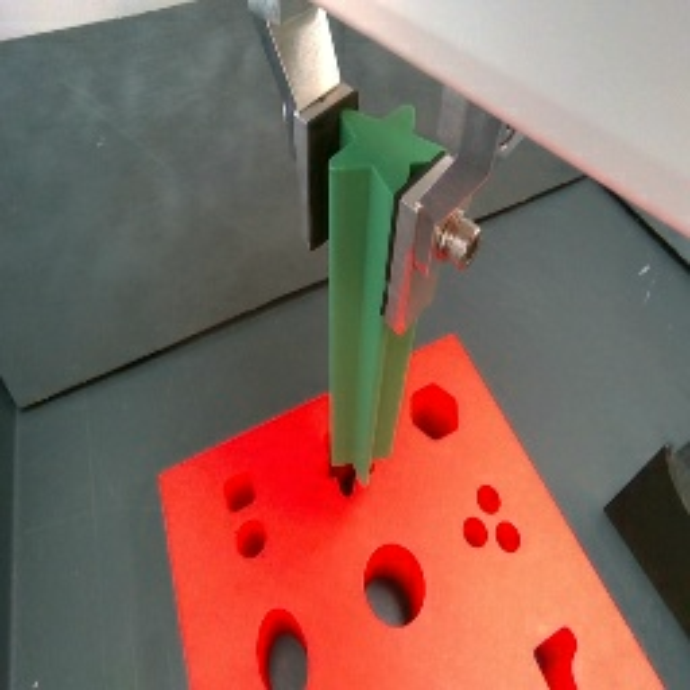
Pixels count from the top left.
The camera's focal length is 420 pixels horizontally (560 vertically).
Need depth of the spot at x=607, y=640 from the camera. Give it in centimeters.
23.0 centimeters
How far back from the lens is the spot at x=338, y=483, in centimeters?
28.5 centimeters
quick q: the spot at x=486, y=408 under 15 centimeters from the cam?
No
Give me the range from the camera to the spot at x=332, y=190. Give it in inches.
5.0 inches
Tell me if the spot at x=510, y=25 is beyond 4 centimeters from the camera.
Yes
